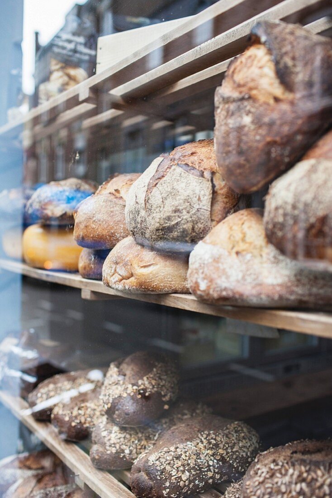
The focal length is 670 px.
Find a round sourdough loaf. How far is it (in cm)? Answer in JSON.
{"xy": [179, 198], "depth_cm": 108.7}
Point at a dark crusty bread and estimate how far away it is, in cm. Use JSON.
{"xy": [135, 438], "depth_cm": 129.2}
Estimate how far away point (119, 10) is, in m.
1.34
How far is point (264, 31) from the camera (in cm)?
91.1
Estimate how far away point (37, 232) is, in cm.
166.6
